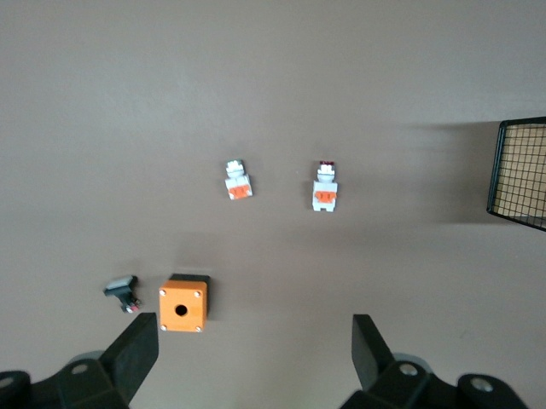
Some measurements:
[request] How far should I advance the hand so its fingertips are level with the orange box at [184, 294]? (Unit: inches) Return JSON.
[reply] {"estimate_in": 14.8}
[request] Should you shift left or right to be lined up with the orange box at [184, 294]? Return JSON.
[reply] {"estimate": "left"}
